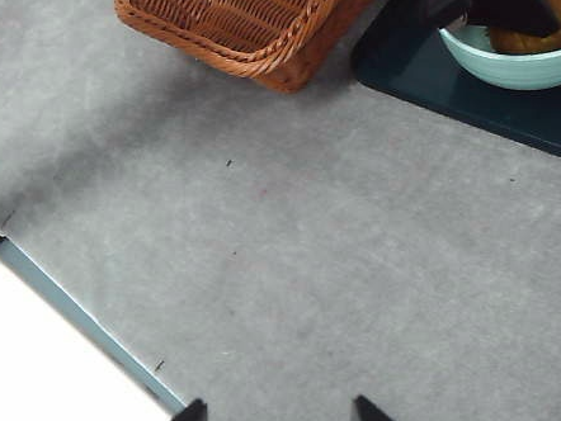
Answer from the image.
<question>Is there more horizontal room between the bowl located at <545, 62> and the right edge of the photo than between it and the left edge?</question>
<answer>no</answer>
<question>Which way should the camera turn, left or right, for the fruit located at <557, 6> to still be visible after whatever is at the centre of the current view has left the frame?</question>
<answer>right</answer>
